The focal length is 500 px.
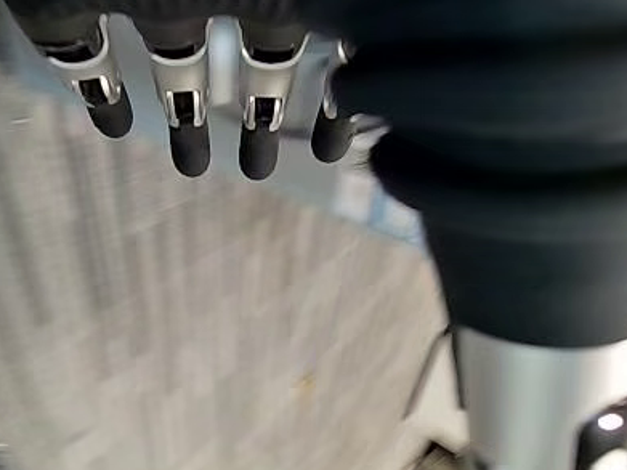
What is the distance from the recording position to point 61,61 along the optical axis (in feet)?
0.508

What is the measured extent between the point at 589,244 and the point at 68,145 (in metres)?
0.827

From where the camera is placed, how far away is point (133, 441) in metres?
1.173

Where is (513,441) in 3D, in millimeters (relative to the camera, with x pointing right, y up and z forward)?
(47, -49, 122)

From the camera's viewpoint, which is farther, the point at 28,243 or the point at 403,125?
the point at 28,243

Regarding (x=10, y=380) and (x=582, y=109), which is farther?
(x=10, y=380)

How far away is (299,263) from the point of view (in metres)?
1.589

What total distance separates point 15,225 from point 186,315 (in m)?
0.505

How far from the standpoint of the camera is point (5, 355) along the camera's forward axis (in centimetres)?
78.4

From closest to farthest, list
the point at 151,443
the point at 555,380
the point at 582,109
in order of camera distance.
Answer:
1. the point at 582,109
2. the point at 555,380
3. the point at 151,443

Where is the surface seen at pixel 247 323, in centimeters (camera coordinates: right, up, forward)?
(-19.3, -26.0, 145.1)

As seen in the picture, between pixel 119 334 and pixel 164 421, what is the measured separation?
397mm

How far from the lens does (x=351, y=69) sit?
0.294ft

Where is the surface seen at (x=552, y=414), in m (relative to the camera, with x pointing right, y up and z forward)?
(0.051, -0.039, 0.111)

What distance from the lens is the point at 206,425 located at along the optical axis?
4.814 feet

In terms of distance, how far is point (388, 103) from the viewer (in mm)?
66

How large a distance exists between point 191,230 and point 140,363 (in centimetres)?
32.7

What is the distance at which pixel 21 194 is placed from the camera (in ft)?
2.372

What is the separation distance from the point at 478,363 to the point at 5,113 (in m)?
0.741

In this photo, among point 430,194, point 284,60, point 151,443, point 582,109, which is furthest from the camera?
point 151,443

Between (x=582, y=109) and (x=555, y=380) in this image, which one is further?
(x=555, y=380)

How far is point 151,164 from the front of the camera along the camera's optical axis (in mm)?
919

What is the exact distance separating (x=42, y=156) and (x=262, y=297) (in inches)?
32.62
